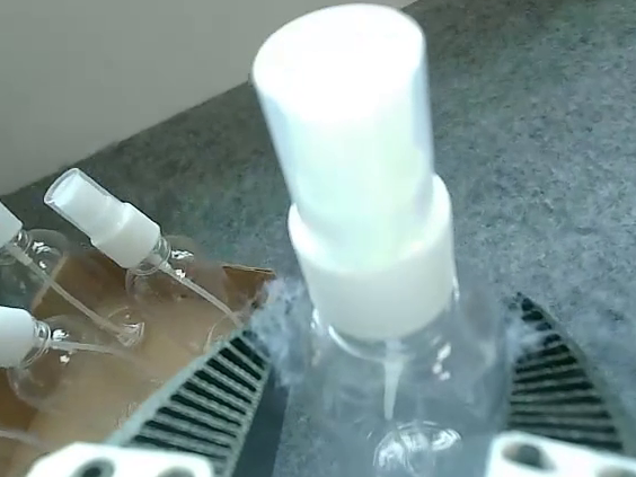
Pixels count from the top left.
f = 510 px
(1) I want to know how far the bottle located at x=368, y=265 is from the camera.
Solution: It's about 0.084 meters away.
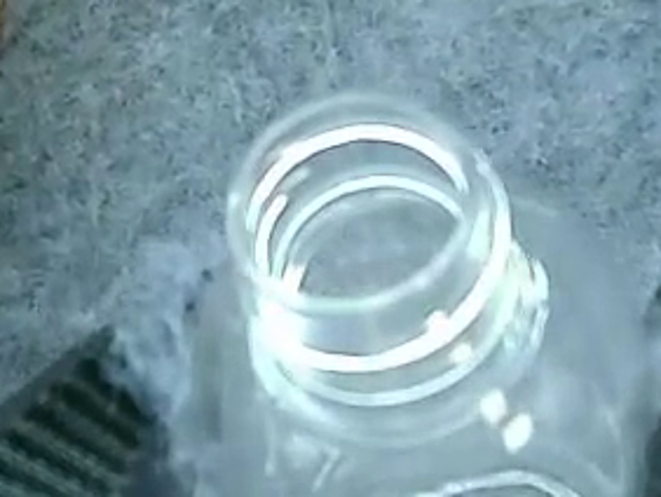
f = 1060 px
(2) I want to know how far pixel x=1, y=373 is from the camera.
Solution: It's about 0.187 meters away.
